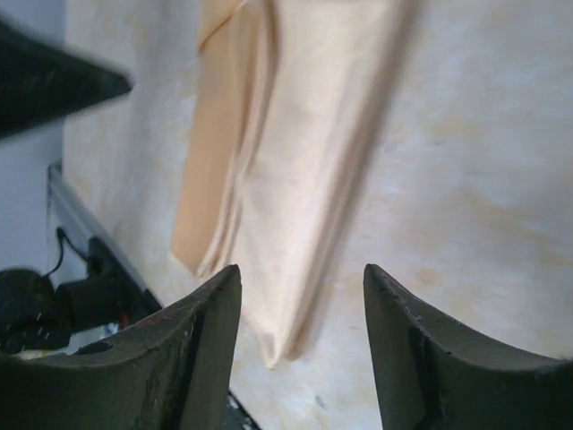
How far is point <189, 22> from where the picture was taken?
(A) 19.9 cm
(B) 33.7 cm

(B) 33.7 cm

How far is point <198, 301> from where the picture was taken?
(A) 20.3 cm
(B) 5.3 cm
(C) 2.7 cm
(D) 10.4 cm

(D) 10.4 cm

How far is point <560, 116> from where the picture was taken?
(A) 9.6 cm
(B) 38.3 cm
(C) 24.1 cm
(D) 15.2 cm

(D) 15.2 cm

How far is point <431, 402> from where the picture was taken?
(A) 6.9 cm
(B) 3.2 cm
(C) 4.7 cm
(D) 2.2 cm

(A) 6.9 cm

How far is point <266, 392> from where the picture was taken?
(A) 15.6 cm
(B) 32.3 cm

(B) 32.3 cm

